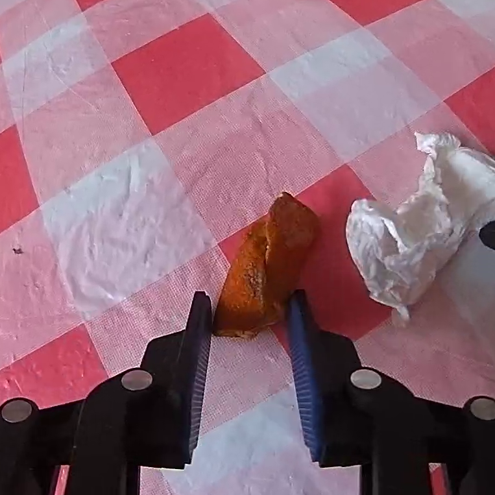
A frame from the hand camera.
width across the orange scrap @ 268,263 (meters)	0.022
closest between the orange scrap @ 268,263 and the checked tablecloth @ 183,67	orange scrap
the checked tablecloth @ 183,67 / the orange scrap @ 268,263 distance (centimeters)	10.5
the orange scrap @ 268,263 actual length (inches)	1.9
